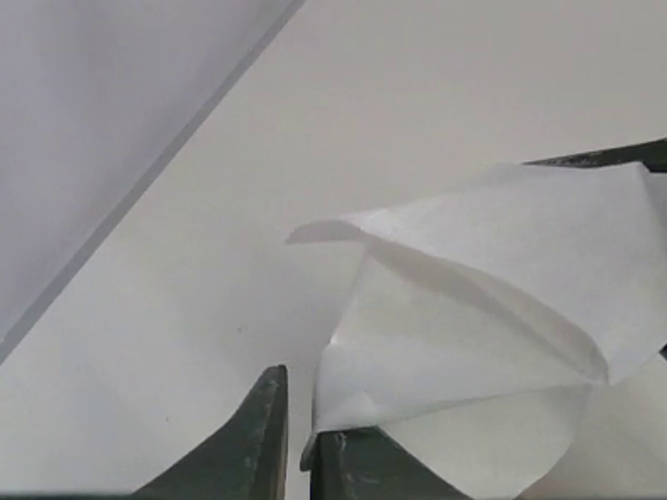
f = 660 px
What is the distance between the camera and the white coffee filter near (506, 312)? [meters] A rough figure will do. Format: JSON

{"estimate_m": 0.13}

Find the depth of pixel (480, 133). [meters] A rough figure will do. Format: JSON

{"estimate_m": 0.54}

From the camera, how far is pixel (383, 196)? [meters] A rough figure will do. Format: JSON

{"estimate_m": 0.55}

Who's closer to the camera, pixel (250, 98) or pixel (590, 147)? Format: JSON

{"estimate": "pixel (590, 147)"}

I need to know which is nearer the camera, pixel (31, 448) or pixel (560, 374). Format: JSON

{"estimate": "pixel (560, 374)"}

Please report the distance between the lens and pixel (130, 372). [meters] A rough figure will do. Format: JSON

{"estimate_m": 0.59}

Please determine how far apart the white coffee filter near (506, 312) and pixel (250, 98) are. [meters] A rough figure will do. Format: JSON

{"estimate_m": 0.53}

